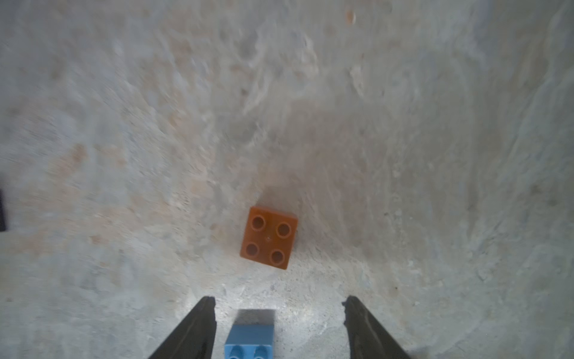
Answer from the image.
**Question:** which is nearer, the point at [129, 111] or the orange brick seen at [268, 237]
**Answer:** The orange brick seen at [268, 237]

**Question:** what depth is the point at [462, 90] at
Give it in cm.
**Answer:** Around 14.0 cm

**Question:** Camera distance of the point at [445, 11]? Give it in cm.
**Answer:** Around 14.1 cm

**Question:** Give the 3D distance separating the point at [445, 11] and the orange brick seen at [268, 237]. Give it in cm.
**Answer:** Around 19.1 cm

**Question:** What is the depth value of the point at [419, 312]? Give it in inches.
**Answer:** Around 5.6 in

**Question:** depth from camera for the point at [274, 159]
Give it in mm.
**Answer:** Around 150 mm

